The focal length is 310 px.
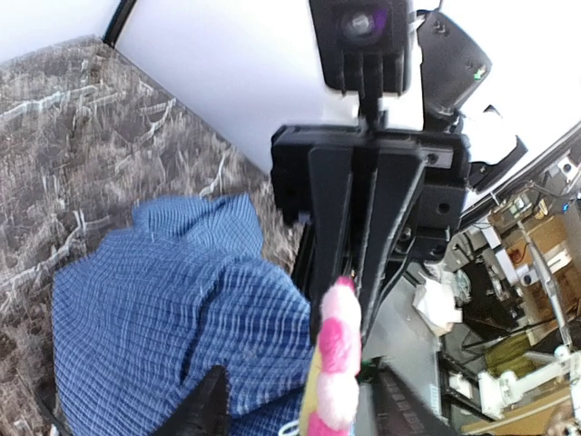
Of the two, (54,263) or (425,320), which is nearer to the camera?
(54,263)

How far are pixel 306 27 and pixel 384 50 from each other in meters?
0.562

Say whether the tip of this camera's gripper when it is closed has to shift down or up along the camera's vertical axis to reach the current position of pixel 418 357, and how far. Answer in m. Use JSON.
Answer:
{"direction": "down", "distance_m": 0.313}

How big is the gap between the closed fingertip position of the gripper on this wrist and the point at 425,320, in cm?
86.6

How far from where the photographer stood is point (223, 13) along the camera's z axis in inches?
22.46

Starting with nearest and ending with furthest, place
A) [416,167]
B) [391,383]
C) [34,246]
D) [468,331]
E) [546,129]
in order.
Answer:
[391,383]
[416,167]
[34,246]
[546,129]
[468,331]

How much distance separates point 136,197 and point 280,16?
45.5 centimetres

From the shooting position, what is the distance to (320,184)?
120mm

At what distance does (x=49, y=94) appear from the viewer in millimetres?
414

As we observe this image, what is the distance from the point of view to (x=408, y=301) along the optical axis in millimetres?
830

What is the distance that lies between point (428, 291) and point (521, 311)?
148.49 inches

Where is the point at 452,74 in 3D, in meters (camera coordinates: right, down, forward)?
(0.108, -0.092, 0.171)

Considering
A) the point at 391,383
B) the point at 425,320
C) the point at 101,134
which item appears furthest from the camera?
the point at 425,320

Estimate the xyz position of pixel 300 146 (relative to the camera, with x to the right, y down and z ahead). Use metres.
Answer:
(0.006, -0.031, 0.140)

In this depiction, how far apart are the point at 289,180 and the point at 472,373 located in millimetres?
1069

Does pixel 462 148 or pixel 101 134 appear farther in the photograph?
pixel 101 134

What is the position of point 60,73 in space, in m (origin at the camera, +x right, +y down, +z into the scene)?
(-0.442, -0.277, 0.451)

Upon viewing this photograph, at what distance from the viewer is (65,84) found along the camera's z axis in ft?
1.482

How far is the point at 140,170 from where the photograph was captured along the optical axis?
48.0 centimetres

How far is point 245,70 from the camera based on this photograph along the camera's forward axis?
0.634 m

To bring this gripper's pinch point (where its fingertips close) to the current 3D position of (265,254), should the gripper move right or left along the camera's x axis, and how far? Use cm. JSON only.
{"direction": "left", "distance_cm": 4.2}

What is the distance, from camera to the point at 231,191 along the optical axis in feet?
1.992

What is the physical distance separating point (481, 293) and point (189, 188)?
365.6 centimetres

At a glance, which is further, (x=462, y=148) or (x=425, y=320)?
(x=425, y=320)

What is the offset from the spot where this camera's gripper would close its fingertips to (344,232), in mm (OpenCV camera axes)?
(18, -48, 20)

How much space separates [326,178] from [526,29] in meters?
0.696

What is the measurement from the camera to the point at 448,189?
0.450 feet
